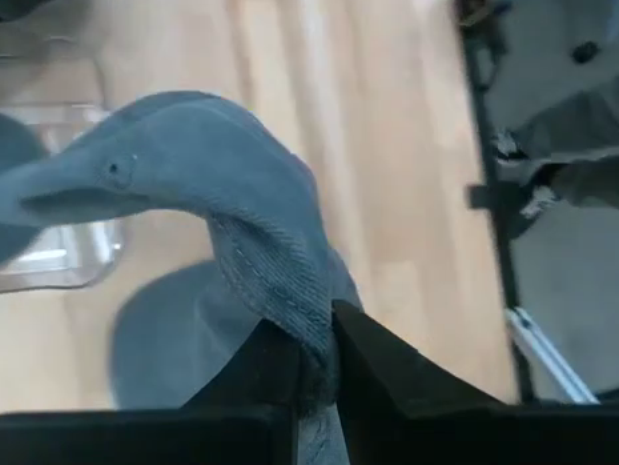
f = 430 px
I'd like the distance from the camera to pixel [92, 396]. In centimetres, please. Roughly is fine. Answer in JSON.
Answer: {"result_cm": 37}
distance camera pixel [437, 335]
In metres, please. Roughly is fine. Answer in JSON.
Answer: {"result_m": 0.46}
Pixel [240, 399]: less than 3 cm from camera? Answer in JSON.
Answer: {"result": false}
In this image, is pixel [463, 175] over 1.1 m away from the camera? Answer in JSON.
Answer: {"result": false}
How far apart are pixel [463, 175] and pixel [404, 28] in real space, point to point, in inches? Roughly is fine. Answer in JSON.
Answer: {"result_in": 6}
